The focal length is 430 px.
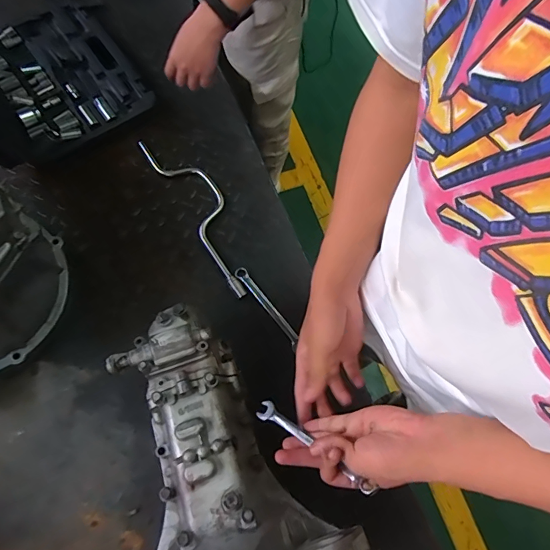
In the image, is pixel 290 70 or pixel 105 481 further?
pixel 290 70

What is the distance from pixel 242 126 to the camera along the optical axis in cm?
89.5

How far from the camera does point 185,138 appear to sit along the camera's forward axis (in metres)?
0.891

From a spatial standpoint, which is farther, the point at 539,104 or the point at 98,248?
the point at 98,248

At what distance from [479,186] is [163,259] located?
0.616 metres

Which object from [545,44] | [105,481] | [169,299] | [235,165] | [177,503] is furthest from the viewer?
[235,165]

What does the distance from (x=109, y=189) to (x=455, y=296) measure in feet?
2.322

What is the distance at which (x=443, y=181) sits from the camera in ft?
0.999

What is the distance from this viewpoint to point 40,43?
2.927ft

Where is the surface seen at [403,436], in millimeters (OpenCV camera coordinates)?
(127, 161, 429)

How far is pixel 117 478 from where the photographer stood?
0.664 m

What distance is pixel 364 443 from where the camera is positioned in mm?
447

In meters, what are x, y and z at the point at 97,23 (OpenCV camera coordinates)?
(-0.398, -0.565, 0.953)

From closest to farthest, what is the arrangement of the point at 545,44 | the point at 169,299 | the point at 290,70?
the point at 545,44 < the point at 169,299 < the point at 290,70

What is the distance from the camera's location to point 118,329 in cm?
75.2

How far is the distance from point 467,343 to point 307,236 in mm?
1246

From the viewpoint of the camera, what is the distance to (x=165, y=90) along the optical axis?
0.899 m

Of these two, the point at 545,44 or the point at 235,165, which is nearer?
the point at 545,44

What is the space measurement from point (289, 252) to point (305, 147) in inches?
38.84

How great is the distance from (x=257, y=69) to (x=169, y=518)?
0.916m

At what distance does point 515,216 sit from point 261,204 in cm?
61.6

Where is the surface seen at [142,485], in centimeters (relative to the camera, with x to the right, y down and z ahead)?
(-20.5, 32.5, 65.9)

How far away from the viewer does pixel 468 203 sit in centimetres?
29.4
